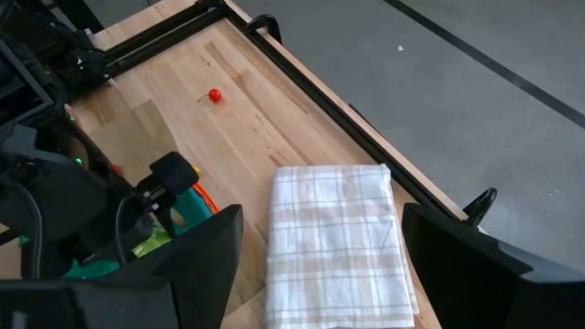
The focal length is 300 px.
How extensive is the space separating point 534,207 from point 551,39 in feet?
3.98

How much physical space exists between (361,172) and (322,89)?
20.7 cm

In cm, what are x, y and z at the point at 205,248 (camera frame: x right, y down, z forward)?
(-2.1, 2.1, 7.4)

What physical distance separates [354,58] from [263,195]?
1.64 m

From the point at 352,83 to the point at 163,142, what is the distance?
1440mm

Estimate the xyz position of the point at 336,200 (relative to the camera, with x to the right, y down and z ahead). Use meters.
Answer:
(0.070, 0.057, 0.471)

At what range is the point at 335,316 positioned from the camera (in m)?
0.39

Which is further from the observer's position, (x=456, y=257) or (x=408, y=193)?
(x=408, y=193)

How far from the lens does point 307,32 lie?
6.828ft

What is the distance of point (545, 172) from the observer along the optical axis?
55.79 inches

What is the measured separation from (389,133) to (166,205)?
1.47 m

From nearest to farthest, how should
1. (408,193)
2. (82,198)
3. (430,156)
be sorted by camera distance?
(82,198) < (408,193) < (430,156)

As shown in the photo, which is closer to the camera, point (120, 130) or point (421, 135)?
point (120, 130)

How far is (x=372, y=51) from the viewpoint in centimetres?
192.7

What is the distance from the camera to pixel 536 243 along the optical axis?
1.26 meters

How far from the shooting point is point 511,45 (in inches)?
72.49

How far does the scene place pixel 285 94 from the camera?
2.039ft

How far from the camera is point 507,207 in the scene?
1.35 metres

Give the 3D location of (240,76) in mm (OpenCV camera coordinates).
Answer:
(-115, -194, 661)

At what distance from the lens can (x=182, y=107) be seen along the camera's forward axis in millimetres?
635

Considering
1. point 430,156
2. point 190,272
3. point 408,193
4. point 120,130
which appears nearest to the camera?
point 190,272

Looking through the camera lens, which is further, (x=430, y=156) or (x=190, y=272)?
(x=430, y=156)

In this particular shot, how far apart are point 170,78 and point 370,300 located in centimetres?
60.7
